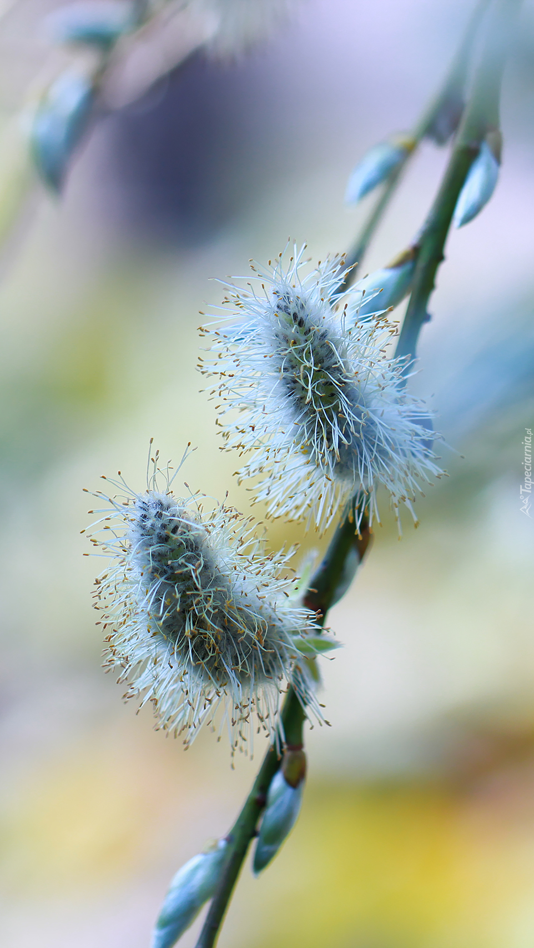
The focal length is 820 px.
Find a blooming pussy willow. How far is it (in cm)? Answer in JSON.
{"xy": [198, 611], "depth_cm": 7.8}
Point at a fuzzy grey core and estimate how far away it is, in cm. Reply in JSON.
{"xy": [322, 391], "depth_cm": 8.4}
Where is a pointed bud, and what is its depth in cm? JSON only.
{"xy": [280, 808], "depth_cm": 8.6}
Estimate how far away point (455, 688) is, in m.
0.12
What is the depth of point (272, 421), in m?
0.09
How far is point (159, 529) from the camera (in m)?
0.08
